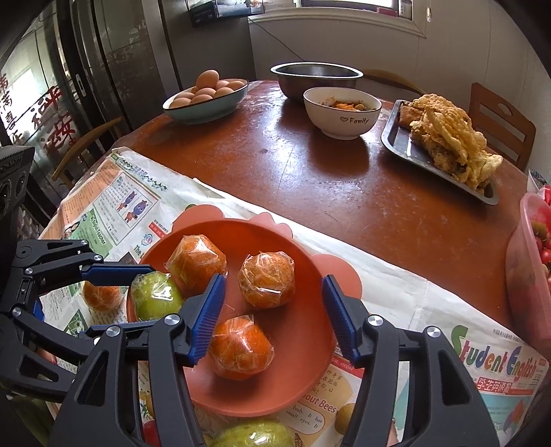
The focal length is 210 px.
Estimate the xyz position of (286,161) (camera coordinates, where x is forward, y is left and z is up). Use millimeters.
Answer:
(253, -16, 82)

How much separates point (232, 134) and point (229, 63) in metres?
0.825

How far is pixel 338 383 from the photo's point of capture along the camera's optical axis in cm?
10.9

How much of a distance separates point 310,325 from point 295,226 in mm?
92

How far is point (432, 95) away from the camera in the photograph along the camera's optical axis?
214mm

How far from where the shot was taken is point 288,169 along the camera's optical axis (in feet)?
0.799

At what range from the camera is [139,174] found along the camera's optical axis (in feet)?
0.869

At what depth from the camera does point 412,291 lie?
5.43 inches

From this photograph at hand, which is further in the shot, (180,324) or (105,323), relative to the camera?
(105,323)

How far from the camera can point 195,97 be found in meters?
0.322

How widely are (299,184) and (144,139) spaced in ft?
1.189

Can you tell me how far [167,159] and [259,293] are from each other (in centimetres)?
27.1

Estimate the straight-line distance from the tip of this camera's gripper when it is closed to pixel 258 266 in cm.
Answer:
1.6

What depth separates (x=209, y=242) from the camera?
0.477ft

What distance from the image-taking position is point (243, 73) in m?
0.902

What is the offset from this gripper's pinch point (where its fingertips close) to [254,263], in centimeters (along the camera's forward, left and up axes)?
(0.4, 1.3, 1.3)

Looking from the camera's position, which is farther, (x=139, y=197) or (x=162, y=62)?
(x=162, y=62)

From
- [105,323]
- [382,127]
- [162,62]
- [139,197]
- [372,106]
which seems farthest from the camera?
[162,62]

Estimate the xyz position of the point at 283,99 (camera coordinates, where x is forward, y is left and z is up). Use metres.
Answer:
(0.397, -0.023, 0.277)

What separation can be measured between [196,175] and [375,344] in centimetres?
25.9

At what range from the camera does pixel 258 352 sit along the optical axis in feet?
0.328

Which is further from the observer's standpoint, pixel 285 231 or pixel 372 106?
pixel 372 106

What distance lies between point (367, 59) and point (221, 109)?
90.2cm

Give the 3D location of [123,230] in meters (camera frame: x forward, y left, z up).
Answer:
(0.209, 0.181, -0.004)

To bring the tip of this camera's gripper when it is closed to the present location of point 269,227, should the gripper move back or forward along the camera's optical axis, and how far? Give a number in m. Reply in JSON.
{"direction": "forward", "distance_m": 0.030}

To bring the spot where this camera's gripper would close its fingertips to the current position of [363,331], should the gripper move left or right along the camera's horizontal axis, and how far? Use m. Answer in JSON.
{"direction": "right", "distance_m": 0.034}

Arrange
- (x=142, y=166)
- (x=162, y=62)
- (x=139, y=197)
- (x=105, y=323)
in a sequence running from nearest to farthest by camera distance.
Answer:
(x=105, y=323) → (x=139, y=197) → (x=142, y=166) → (x=162, y=62)
